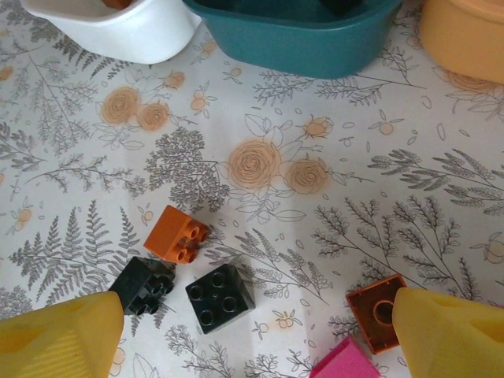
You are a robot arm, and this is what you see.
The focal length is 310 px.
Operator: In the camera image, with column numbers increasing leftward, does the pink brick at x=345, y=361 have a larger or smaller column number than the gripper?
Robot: smaller
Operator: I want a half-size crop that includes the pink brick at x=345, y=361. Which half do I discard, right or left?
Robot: left
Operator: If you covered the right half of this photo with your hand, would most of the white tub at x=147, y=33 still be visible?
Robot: yes
